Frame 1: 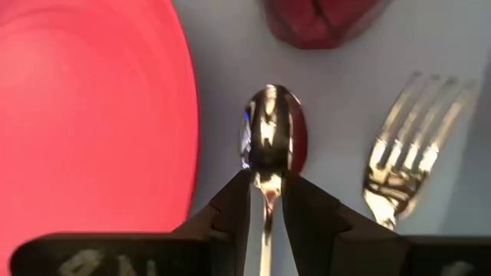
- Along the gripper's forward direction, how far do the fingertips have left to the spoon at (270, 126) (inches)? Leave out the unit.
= 0.7
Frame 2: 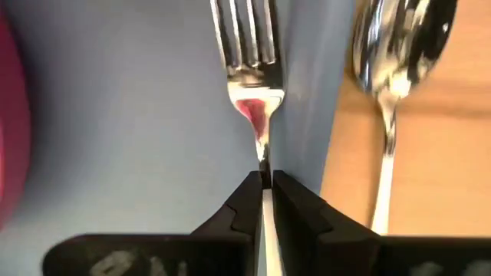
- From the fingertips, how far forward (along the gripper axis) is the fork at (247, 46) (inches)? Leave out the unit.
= 0.3
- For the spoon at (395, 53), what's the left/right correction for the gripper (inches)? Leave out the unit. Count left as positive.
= -1.8
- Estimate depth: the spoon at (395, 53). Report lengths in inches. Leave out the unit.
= 3.7
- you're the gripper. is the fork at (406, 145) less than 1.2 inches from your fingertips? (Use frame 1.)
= Nope
